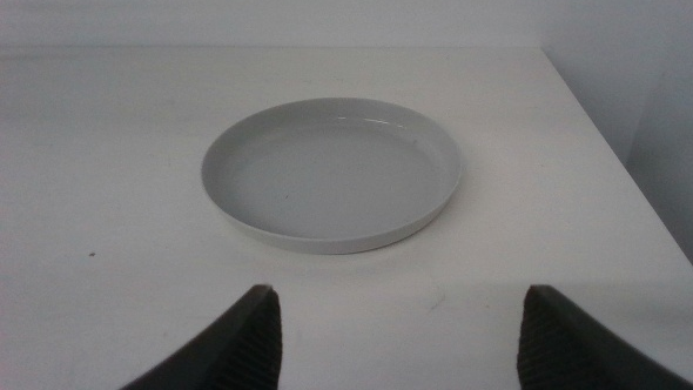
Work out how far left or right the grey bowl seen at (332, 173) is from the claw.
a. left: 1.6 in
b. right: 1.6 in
a
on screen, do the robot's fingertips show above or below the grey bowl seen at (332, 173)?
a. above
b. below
b
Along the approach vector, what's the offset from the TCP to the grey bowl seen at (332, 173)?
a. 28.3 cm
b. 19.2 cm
a
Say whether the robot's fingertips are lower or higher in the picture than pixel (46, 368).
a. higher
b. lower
a
